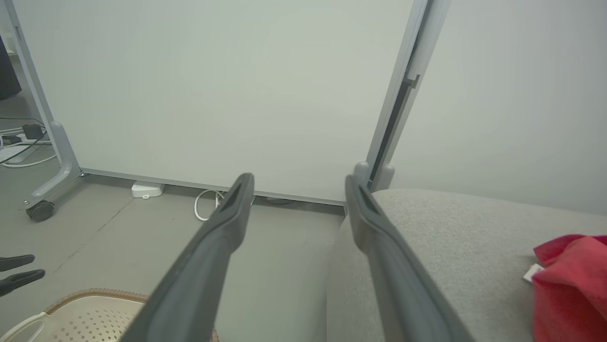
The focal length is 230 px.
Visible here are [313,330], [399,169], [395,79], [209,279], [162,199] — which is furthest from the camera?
[162,199]

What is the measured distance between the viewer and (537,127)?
0.600 m

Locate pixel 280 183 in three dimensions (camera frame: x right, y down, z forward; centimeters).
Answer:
(-7.2, 4.9, 74.8)

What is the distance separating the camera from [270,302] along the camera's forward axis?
545mm

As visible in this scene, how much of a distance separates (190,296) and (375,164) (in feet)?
2.323

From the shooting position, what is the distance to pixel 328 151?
68.0cm

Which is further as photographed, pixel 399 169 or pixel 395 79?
pixel 399 169

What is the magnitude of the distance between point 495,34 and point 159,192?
105.5 centimetres

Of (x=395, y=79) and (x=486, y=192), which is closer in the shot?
(x=395, y=79)

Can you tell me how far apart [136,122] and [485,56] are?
92.5 centimetres

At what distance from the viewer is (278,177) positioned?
73.5 centimetres

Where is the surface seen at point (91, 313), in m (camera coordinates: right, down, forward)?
(-0.366, 0.252, 0.374)

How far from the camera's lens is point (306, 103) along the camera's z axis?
608mm

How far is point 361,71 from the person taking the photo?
560 millimetres

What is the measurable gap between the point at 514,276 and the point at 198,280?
33.1 centimetres

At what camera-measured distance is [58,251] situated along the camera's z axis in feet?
1.859

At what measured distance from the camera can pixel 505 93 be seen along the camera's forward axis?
22.11 inches

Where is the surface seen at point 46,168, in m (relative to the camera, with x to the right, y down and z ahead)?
(-0.997, 0.004, 0.840)

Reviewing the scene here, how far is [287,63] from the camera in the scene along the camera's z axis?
558 mm

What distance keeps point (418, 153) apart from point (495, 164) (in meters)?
0.243

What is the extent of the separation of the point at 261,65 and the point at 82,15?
17.42 inches

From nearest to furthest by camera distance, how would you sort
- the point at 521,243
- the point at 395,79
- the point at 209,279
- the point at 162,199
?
the point at 209,279
the point at 521,243
the point at 395,79
the point at 162,199

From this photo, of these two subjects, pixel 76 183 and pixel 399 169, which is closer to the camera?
pixel 399 169
